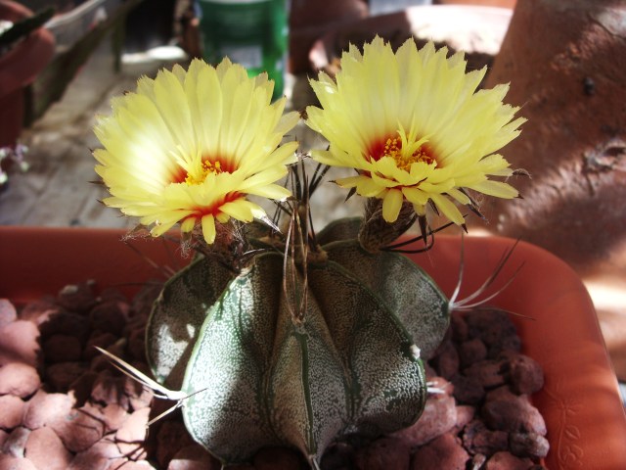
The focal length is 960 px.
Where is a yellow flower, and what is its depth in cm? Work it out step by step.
Position in the image: (414, 127)
Endpoints: (312, 86), (512, 170)
Span in pixels = √((512 − 312)² + (170 − 86)²) = 217 px
Physical span ≈ 6.1 cm
Distance from the camera = focal length × physical span / span in pixels = 960 × 6.1 / 217 = 27.0 cm
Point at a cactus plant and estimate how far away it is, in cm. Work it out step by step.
Position in the image: (299, 282)
Endpoints: (217, 455), (379, 38)
Span in pixels = √((379 − 217)² + (455 − 38)²) = 447 px
Physical span ≈ 13.6 cm
Distance from the camera = focal length × physical span / span in pixels = 960 × 13.6 / 447 = 29.2 cm
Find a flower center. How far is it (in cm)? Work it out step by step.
Position in the image: (401, 152)
Endpoints: (371, 148), (434, 159)
Span in pixels = √((434 − 371)² + (159 − 148)²) = 64 px
Physical span ≈ 1.9 cm
Distance from the camera = focal length × physical span / span in pixels = 960 × 1.9 / 64 = 28.5 cm
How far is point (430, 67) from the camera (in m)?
0.271
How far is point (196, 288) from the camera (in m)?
0.324
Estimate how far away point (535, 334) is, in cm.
38.3
